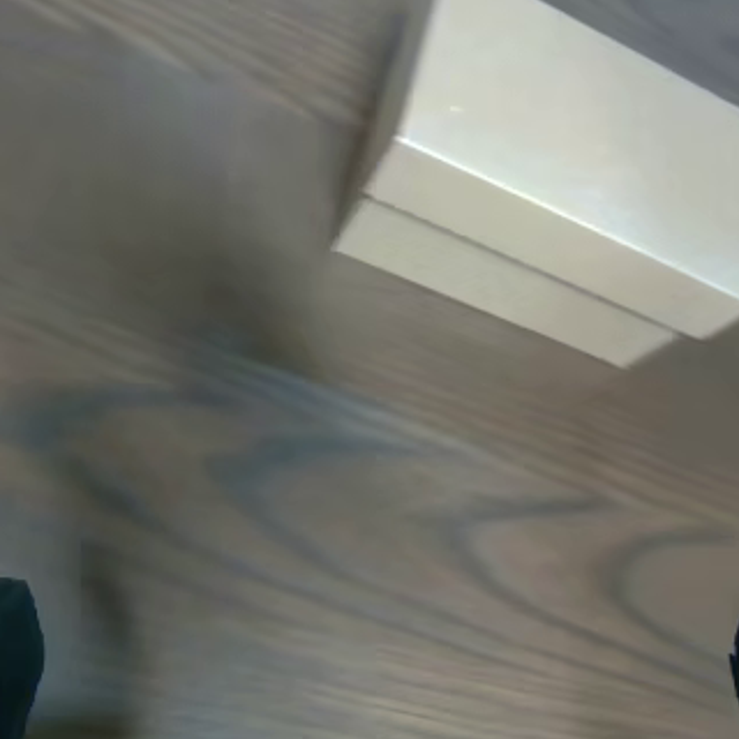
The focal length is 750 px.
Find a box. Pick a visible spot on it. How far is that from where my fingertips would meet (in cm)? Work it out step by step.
Where the fingertips would meet: at (374, 622), depth ≈ 9.5 cm
Box: at (553, 169), depth ≈ 34.5 cm
Forward = object depth - fingertip depth = 34.5 - 9.5 = 25.0 cm
Right of the fingertips ≈ 7.9 cm
Down from the fingertips ≈ -12.0 cm
Distance = √(forward² + right² + down²) = √(25.0² + 7.9² + (-12.0)²) = 28.8 cm
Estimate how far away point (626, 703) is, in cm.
37.4
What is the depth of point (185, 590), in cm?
32.0
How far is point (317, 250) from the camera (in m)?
0.41
